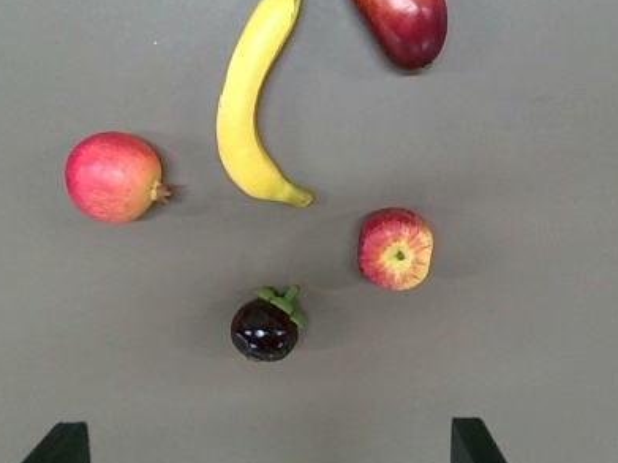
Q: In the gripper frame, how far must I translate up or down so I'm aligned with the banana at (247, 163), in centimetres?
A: 6.4 cm up
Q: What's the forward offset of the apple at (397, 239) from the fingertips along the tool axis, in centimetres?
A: About 34.8 cm
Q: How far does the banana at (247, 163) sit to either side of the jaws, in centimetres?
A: 4.6 cm left
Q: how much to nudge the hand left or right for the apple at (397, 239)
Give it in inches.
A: 3.1 in right
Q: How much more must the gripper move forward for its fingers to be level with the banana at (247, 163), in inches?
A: About 14.4 in
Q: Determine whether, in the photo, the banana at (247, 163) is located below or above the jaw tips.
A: Above
